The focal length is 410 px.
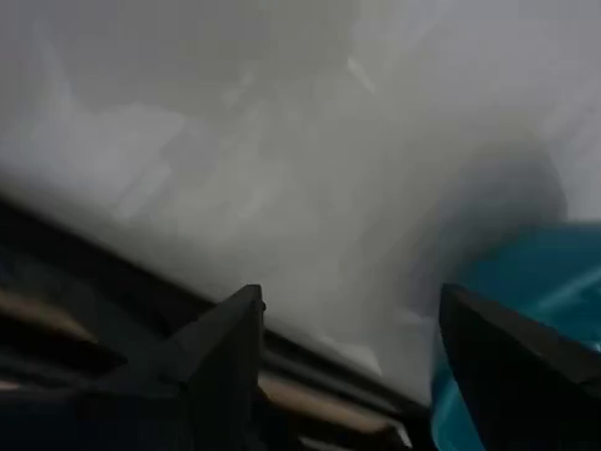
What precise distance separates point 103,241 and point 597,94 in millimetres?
271

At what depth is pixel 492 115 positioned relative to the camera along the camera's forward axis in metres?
0.209

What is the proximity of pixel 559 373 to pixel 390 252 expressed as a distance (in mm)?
199

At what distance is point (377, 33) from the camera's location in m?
0.171

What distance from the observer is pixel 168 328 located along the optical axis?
0.215 meters

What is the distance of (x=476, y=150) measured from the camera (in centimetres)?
22.2

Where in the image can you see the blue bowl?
(595, 327)

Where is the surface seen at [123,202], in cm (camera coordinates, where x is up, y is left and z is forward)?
(1.1, 8.3, 19.4)

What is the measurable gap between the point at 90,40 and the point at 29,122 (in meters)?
0.042

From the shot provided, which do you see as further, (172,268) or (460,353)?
(172,268)

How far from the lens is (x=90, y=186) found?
18.5 cm

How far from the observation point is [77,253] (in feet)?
0.631

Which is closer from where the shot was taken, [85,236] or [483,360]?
[483,360]

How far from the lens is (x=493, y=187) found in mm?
242

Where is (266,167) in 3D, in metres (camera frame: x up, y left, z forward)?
(0.029, 0.017, 0.201)

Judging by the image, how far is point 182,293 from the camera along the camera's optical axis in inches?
8.90

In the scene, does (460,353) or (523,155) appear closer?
(460,353)

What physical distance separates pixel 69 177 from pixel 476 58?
192mm
